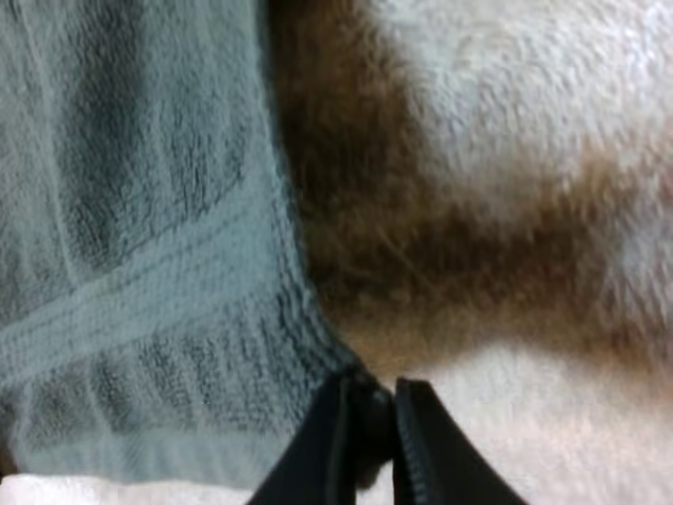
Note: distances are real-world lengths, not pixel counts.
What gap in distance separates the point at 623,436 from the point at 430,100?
0.08m

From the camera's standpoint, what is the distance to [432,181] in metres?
0.14

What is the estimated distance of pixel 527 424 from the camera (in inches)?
6.00

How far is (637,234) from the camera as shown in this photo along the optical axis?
12.0cm

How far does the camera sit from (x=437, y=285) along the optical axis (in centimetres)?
15.3

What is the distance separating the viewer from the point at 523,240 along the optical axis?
135mm

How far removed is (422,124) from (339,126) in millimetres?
23

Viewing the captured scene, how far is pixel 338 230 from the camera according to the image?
0.541 ft

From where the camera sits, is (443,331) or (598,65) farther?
(443,331)

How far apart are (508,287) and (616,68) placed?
50 millimetres

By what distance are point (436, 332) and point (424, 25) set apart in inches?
2.82

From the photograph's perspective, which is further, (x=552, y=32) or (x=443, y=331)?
(x=443, y=331)

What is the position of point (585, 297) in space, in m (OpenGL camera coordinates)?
(0.049, -0.007, -0.132)

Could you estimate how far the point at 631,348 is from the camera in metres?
0.13

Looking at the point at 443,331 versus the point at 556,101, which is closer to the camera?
the point at 556,101

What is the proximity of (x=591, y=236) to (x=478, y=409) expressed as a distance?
0.06 metres

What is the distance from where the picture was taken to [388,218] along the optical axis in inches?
6.06

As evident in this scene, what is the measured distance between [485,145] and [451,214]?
0.059 ft

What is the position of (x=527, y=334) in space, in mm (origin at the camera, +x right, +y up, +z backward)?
(41, -16, -143)

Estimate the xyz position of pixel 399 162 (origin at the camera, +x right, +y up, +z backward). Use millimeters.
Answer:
(13, 23, -146)

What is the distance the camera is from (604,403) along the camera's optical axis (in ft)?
0.45
